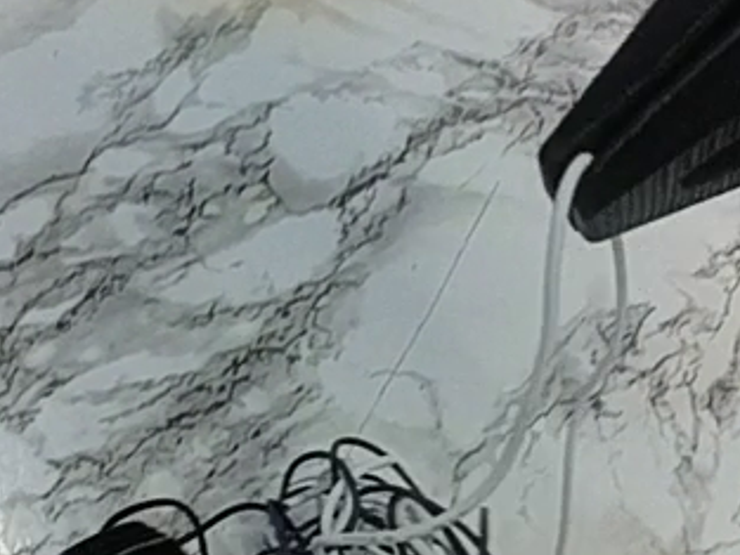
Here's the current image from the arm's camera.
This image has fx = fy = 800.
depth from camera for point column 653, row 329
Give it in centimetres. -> From the lens, point column 653, row 329 is about 33 centimetres away.
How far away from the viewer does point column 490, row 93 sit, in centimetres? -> Point column 490, row 93 has a depth from the camera of 37 centimetres.
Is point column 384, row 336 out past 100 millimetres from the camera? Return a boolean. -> true
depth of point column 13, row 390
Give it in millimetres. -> Seen from the camera, point column 13, row 390 lies at a depth of 212 millimetres.
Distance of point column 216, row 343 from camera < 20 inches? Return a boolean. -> true
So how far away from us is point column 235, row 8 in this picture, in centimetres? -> The estimated depth of point column 235, row 8 from the camera is 34 centimetres.
